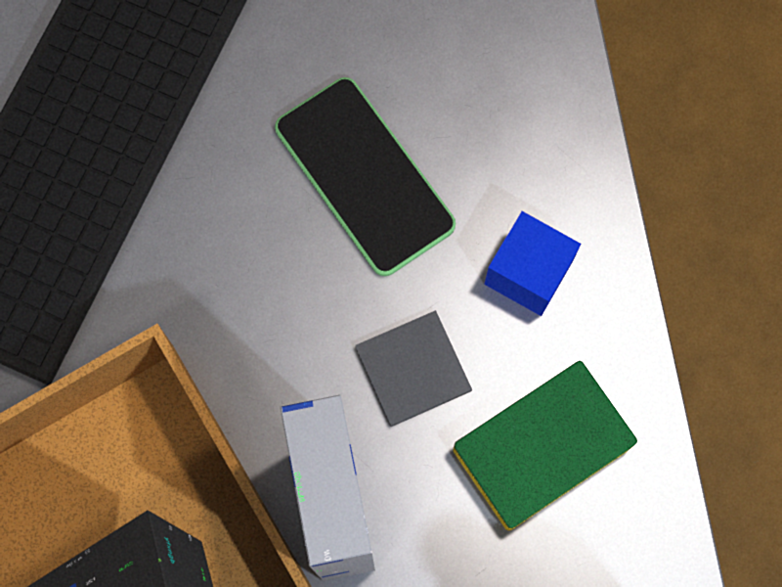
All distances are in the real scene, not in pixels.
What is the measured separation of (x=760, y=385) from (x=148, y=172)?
961mm

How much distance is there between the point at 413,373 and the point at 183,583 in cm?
25.8

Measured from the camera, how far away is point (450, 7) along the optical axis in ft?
3.779

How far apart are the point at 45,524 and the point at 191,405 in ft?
0.440

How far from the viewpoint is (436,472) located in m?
1.063

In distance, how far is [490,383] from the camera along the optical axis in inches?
42.48

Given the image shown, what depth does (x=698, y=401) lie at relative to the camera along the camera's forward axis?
5.866 ft

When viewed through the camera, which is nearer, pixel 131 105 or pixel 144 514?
pixel 144 514

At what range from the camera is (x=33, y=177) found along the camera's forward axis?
1.100 m

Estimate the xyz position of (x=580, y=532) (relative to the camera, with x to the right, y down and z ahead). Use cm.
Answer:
(13.7, 17.3, 105.3)

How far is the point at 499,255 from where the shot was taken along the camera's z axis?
105.1cm

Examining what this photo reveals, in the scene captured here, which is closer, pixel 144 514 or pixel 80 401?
pixel 144 514

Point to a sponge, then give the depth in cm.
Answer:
(544, 444), 104.2 cm

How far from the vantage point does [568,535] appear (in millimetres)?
1052

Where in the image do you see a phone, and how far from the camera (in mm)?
(365, 176), 1109 mm

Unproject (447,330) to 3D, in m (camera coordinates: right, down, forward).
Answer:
(0.042, 0.027, 1.089)

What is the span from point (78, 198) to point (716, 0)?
1.101m

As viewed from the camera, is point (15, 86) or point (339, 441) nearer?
point (339, 441)

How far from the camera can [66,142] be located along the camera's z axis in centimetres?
110.7
